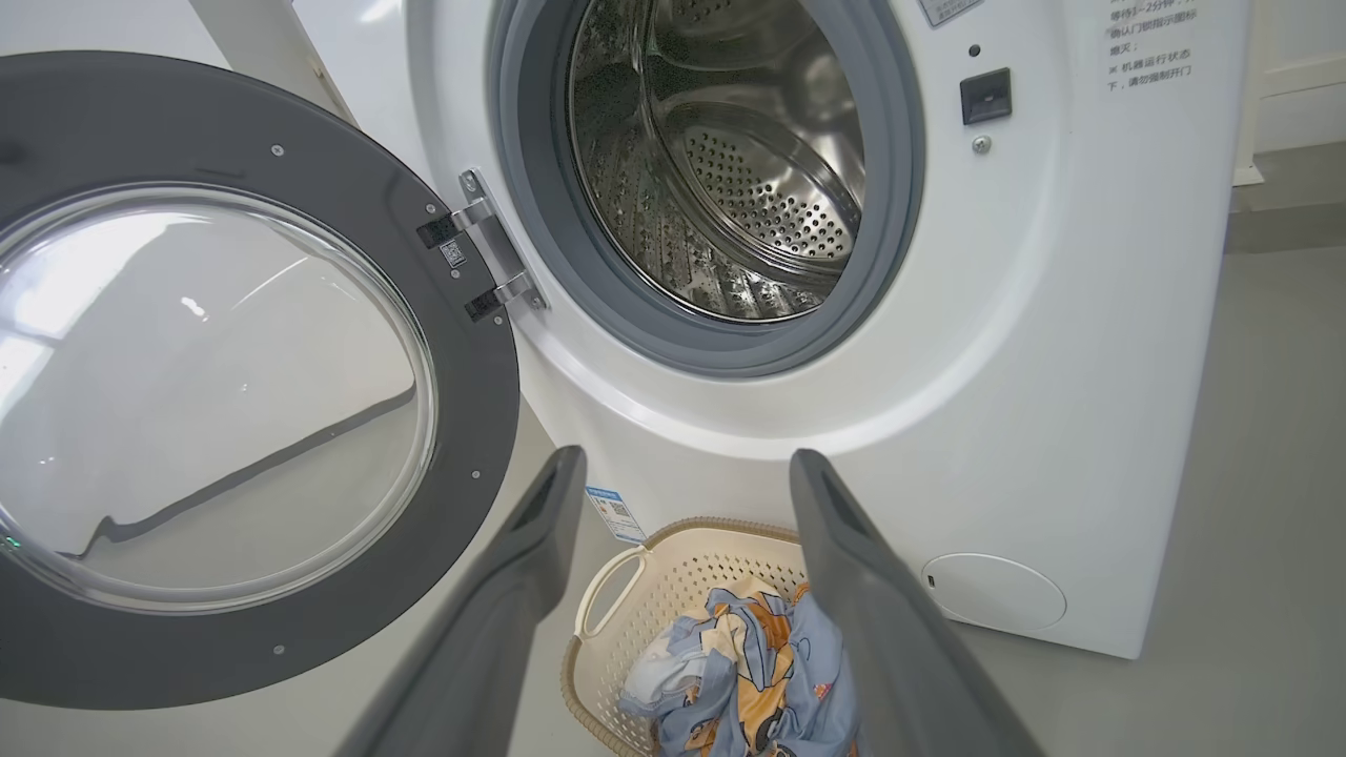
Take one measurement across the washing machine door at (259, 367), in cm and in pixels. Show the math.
True size ≈ 46.3 cm
Edge pixels: (259, 81), (259, 687)
Apparent size = 687 - 81 = 606 px
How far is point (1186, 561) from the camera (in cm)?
44.0
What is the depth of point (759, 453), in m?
0.460
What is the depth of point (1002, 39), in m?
0.220
